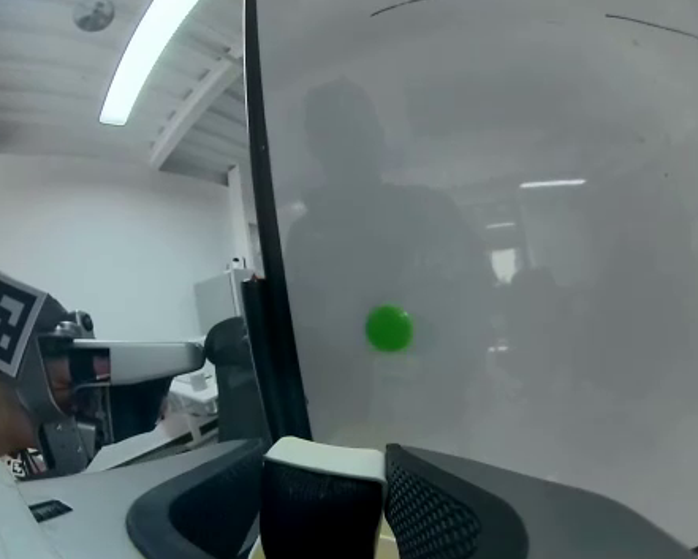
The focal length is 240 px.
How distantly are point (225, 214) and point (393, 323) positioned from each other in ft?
10.470

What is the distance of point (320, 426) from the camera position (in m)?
0.175

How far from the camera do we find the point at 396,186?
15.9cm

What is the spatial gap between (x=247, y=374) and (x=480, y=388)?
0.853 metres

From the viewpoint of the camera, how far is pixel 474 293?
0.452 ft

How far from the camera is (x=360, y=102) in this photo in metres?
0.170

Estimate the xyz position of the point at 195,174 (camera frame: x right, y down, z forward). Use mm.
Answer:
(-1786, -1315, 2500)

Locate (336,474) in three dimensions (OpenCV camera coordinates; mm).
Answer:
(-4, 82, 81)

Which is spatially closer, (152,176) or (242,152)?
(152,176)

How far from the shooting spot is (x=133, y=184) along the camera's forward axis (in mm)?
1863

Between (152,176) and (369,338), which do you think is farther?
(152,176)

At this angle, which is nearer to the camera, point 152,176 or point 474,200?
point 474,200

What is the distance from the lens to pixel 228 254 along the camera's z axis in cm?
272.1

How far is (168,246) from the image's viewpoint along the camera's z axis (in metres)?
2.100

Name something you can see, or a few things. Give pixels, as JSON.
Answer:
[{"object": "eraser", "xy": [322, 536]}]

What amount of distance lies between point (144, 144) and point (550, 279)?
3.204 meters

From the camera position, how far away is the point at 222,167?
2.789 meters

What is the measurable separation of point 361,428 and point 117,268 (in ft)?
8.408
